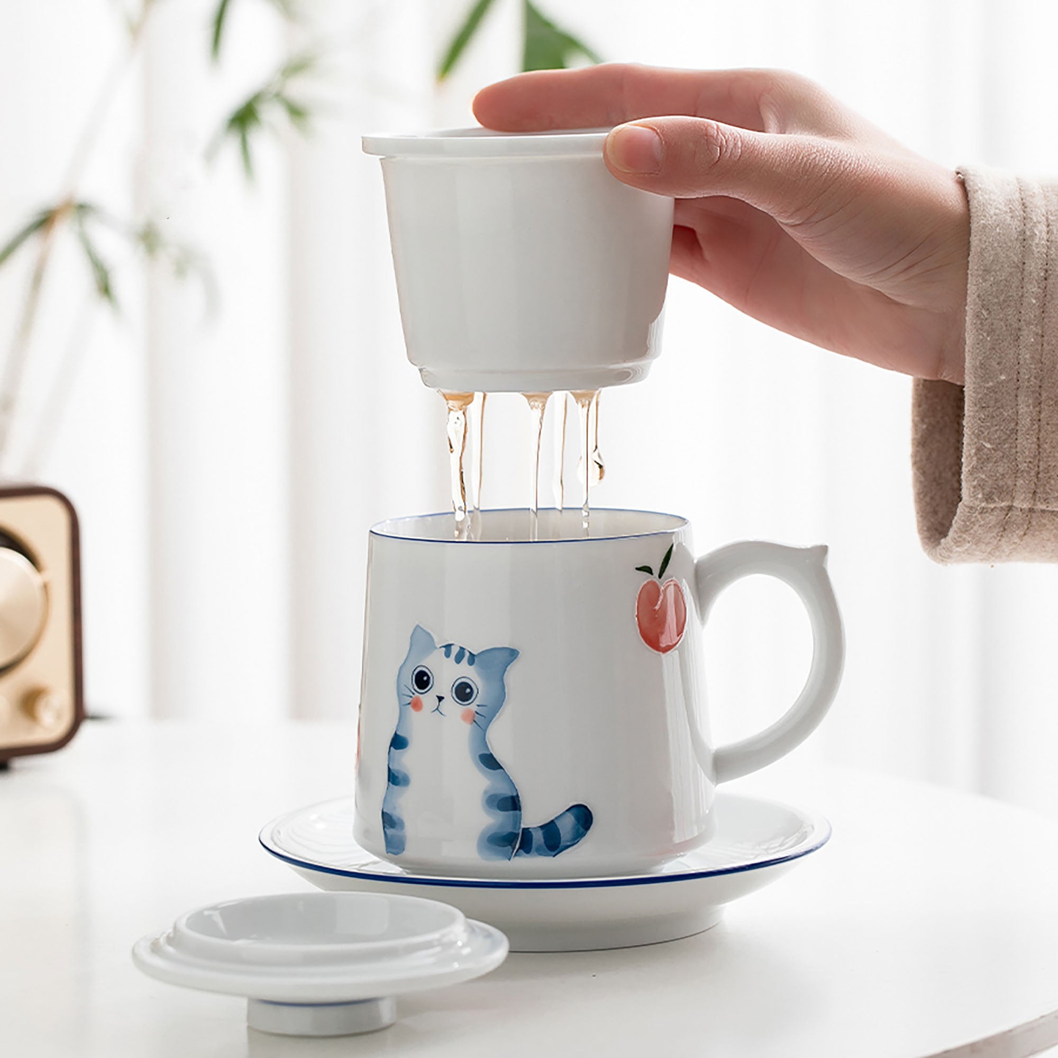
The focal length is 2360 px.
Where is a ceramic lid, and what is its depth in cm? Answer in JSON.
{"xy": [322, 956], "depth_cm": 53.0}
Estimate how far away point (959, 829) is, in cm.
72.3
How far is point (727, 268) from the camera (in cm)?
85.5
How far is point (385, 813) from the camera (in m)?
0.608
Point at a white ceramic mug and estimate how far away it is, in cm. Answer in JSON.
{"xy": [557, 692], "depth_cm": 59.3}
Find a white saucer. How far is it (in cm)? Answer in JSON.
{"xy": [573, 898], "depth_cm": 58.2}
